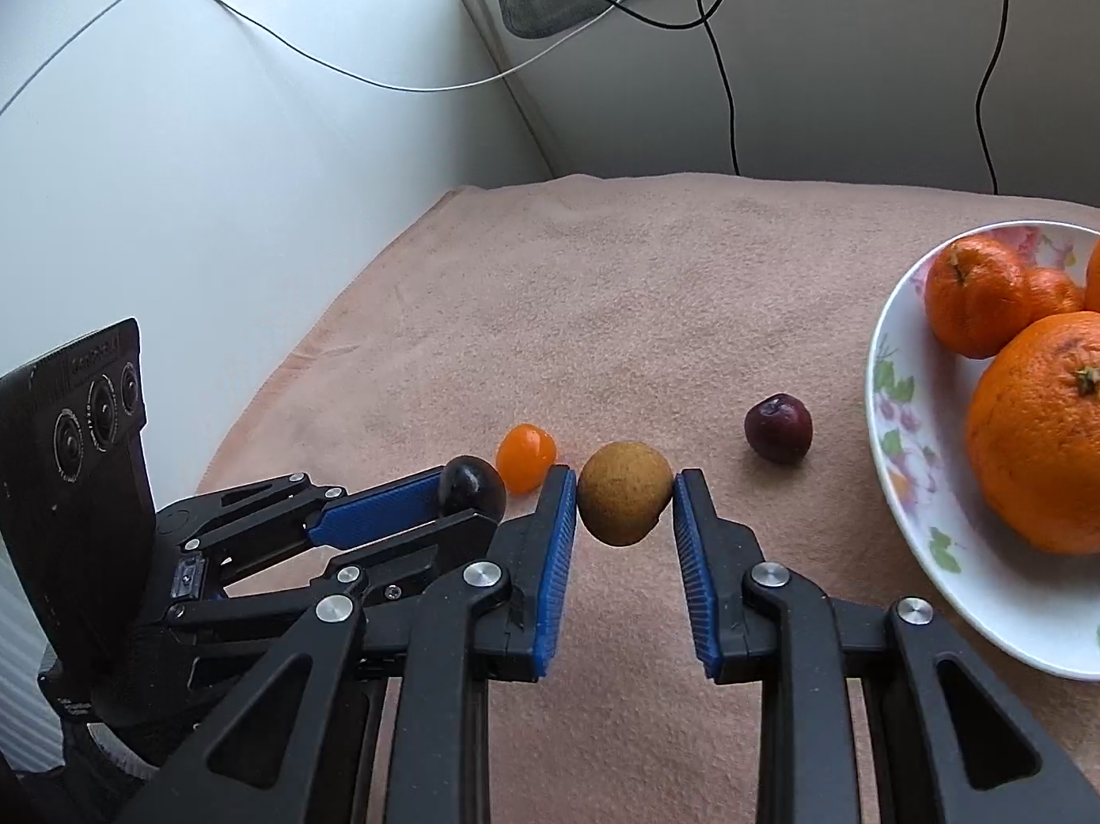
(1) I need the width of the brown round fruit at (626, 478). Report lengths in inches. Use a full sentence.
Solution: In reality, the brown round fruit at (626, 478) is 0.9 in wide.
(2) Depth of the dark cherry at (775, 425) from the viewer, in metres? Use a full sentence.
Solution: The dark cherry at (775, 425) appears at a camera distance of 0.160 m.
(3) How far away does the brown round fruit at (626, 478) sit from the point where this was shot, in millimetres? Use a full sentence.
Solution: The range from the camera to the brown round fruit at (626, 478) is 116 mm.
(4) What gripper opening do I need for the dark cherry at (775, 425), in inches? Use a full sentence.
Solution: The real-world width of the dark cherry at (775, 425) is close to 0.9 in.
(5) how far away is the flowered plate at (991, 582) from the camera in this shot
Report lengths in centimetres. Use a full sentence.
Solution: From the viewpoint of this photo, the flowered plate at (991, 582) is 9.1 cm away.
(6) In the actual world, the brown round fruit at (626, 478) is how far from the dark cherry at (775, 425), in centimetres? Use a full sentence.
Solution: The estimated distance from the dark cherry at (775, 425) to the brown round fruit at (626, 478) is 6.8 cm.
